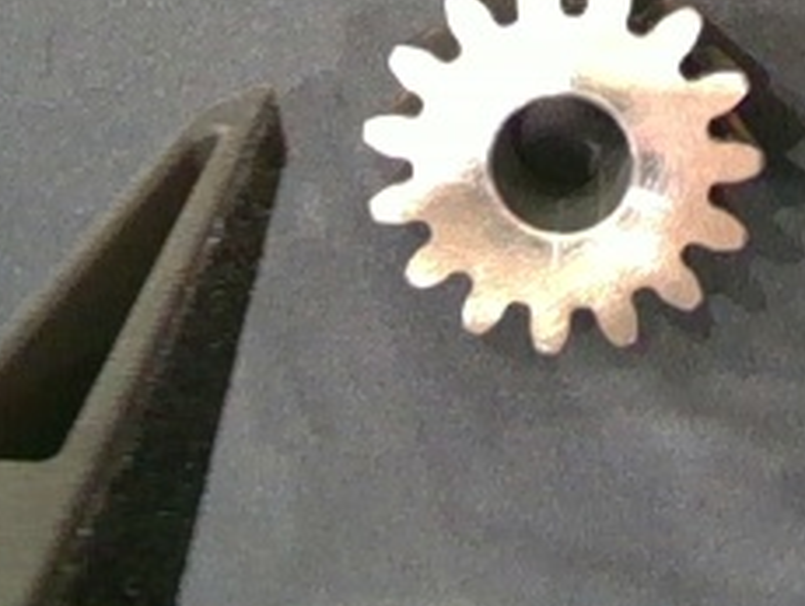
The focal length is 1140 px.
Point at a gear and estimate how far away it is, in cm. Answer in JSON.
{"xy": [565, 152], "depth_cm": 13.2}
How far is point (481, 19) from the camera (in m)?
0.12
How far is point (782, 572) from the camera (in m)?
0.16
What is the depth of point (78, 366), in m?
0.09
